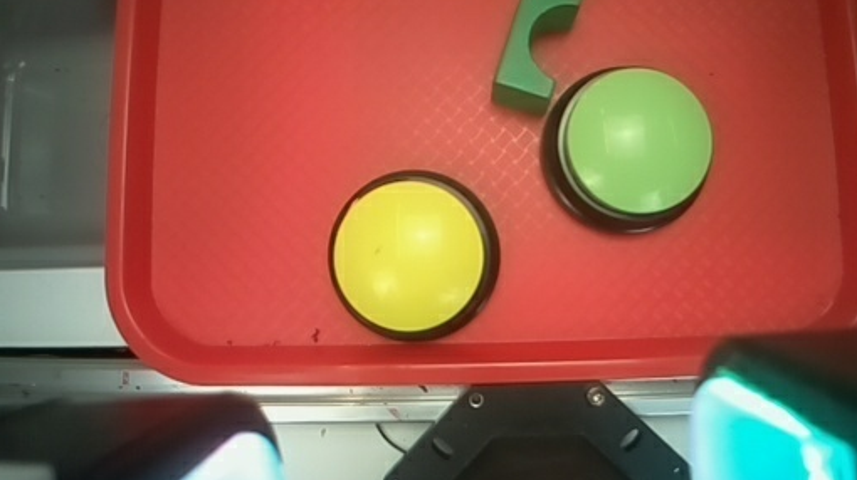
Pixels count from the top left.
### On the screen, to get to the pale green button near (632, 146), which vertical direction does the small dark green block near (518, 41) need to take?
down

### Which way, left or right, should the yellow-topped button near (414, 254) be dragged across the image to reach the pale green button near (632, 146)?
right

### To be centred horizontally in the shot, must the red tray near (286, 37) move to the right or to the left?
right

### The small dark green block near (518, 41) is the target. Which way does the red tray near (286, 37) have to move in the image to reach it, right or left?
right

### If the fingers spread to 20 cm, is the yellow-topped button near (414, 254) too wide for them? (Y/N)
N

### As seen in the frame, should the yellow-topped button near (414, 254) be carried up or down to reach the small dark green block near (518, 41)?
up

### Ignoring left and right, is the yellow-topped button near (414, 254) up or down from the red tray near (286, 37) in the picture?
down

